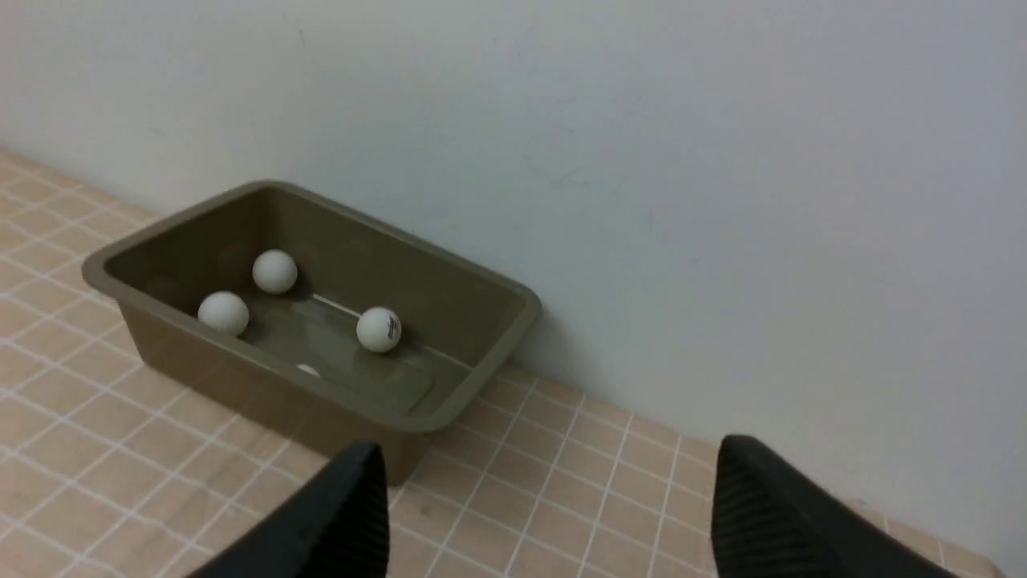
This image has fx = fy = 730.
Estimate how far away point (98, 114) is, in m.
0.74
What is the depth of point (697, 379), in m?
0.66
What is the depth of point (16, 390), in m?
0.54
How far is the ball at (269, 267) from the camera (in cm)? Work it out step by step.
Real span ≈ 4.1 cm
Edges: (258, 256), (290, 288)
Span in pixels = sqrt((290 - 258)^2 + (288 - 256)^2) = 45 px
Distance = focal length * real span / span in pixels = 730 * 4.1 / 45 = 66.5 cm
